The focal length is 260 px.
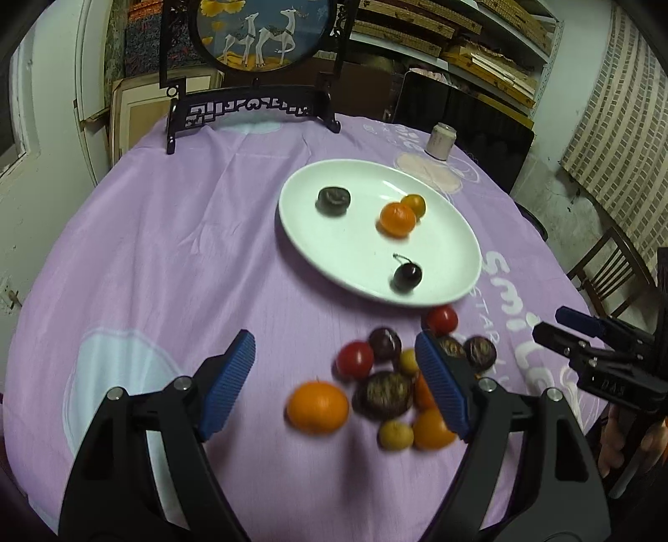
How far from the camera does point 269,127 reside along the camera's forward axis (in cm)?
50.3

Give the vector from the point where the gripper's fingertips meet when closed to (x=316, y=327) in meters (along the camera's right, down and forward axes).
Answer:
(-0.015, 0.019, 0.085)

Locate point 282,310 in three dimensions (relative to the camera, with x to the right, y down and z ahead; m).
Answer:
(-0.045, 0.039, 0.218)

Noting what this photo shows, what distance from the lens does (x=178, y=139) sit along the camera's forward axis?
410 millimetres

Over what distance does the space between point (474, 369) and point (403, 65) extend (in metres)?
1.456

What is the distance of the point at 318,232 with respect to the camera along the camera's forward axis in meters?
0.286

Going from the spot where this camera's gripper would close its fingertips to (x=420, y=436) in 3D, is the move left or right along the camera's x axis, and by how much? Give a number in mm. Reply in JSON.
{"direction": "right", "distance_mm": 62}

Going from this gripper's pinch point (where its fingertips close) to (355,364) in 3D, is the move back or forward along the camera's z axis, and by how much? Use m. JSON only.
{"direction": "forward", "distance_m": 0.046}

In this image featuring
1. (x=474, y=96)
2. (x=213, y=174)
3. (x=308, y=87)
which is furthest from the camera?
(x=474, y=96)

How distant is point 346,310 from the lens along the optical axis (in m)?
0.234

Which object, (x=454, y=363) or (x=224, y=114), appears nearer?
(x=454, y=363)

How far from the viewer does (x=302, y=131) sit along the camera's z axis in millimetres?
515

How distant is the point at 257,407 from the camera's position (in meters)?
0.157

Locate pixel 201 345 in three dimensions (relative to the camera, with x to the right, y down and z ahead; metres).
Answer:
(-0.102, 0.062, 0.173)

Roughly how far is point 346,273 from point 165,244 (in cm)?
19.7

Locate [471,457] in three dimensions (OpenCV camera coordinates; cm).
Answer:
(3.5, 4.9, 4.5)

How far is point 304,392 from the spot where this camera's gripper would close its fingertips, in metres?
0.052

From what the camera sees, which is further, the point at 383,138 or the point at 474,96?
the point at 474,96

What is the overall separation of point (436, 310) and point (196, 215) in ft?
0.927

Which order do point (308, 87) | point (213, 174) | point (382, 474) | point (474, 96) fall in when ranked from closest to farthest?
point (382, 474) → point (213, 174) → point (308, 87) → point (474, 96)

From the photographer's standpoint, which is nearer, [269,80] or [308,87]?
[308,87]

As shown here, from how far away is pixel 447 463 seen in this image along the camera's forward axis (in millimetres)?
146

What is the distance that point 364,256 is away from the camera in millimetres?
277

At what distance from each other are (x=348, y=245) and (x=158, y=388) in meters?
0.233

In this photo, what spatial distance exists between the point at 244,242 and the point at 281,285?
6.6 cm

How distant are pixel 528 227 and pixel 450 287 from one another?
37.0 centimetres

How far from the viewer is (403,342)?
0.223 meters
